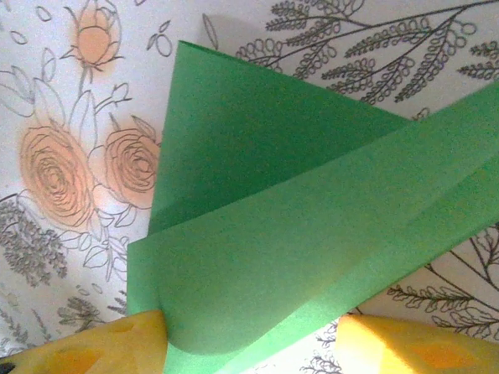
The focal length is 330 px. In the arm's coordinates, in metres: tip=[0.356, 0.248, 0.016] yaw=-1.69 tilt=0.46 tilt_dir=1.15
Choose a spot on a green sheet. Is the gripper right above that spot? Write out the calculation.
Green sheet: at (304, 197)
Going straight down, the gripper lands at: (259, 325)
Offset right in the image: about 0.011 m
Offset up in the image: about 0.040 m
Image right, in the arm's axes = (cos(yaw), sin(yaw)) = (cos(-1.69), sin(-1.69)) = (-0.119, -0.993)
Image up, in the arm's axes = (-sin(yaw), cos(yaw)) = (0.993, -0.119)
Move = offset right * image right + offset up * image up = 0.011 * (-0.119, -0.993) + 0.040 * (0.993, -0.119) = (0.038, -0.016) m
Target = tip + move = (0.356, 0.248) + (0.038, -0.016) = (0.394, 0.232) m
Distance to move = sqrt(0.038^2 + (-0.016)^2) = 0.041 m
Lined up (within 0.02 m)? 0.041 >= 0.02, so no
